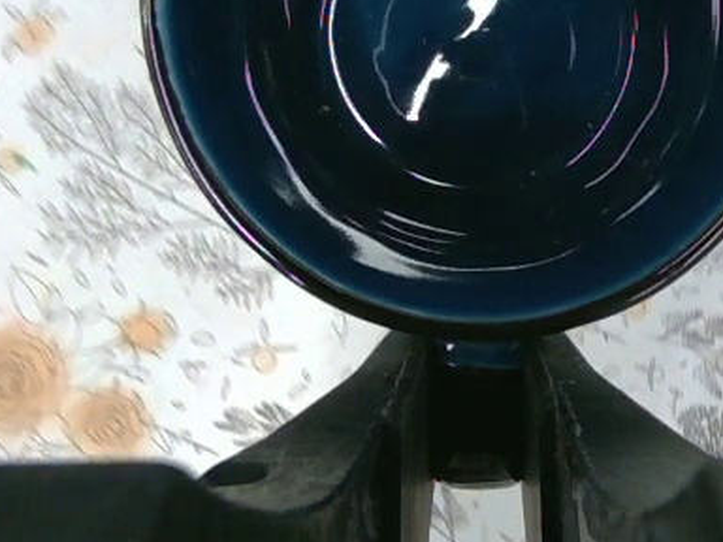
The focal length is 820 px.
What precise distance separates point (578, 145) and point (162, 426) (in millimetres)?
255

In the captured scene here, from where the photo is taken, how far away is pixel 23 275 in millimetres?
349

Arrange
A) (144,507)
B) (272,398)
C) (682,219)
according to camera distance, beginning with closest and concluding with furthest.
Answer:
(144,507), (682,219), (272,398)

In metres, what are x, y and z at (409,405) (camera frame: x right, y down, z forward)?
(0.006, 0.016, 0.099)

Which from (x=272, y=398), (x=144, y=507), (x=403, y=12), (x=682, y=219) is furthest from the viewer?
(x=272, y=398)

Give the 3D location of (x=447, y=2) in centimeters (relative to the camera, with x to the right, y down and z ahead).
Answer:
(1.4, -4.3, 12.9)

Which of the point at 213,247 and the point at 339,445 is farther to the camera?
the point at 213,247

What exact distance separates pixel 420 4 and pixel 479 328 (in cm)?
5.4

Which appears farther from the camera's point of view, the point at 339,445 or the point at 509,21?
the point at 509,21

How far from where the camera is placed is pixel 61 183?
13.89 inches

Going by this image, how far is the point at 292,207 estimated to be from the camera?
0.404ft

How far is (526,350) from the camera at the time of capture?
11.9cm

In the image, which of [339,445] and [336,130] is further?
[336,130]

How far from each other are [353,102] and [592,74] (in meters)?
0.039

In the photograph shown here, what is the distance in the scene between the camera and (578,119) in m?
0.126

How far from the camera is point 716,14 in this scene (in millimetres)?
111

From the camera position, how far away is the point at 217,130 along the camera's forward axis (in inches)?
4.59

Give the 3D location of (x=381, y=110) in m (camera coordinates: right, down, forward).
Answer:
(0.004, -0.027, 0.134)

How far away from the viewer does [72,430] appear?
342mm

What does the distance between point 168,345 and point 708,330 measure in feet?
0.743

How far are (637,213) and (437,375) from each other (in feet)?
0.127

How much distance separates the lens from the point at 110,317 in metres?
0.346
